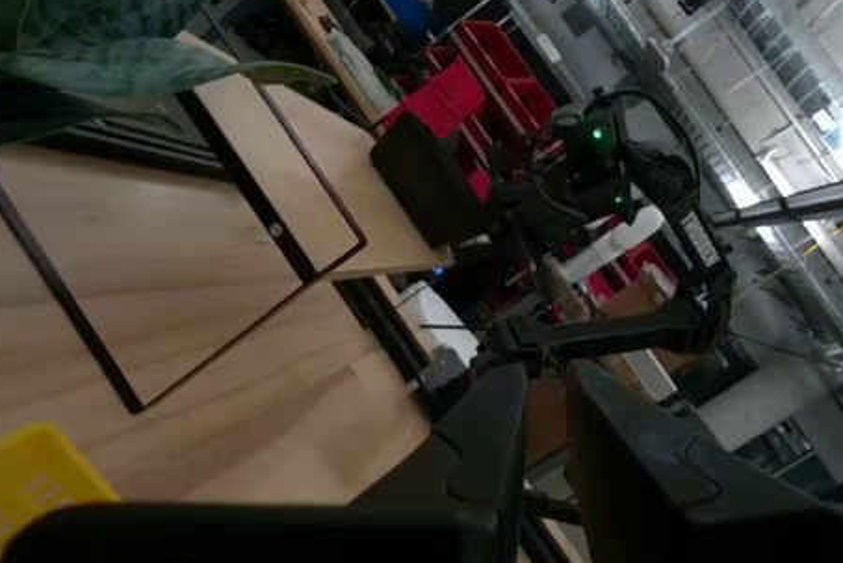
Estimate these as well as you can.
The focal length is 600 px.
(1) If the yellow basket seen at (28,476) gets towed away from the middle of the image, which side goes first, right or left? Answer in JSON.
Solution: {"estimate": "left"}
(2) Does hugging the right side of the frame give more or less clearance from the small green plant seen at (2,26) than hugging the left side? Answer in JSON.
Solution: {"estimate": "more"}
(3) Relative to the small green plant seen at (2,26), which way, left or right in the camera view, is the gripper's sideways misalignment? Answer in JSON.
Solution: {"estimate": "right"}
(4) Which of the image's two halves, right or left, should you print if you want the part of the yellow basket seen at (28,476) out of the print? Answer in JSON.
Solution: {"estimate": "right"}
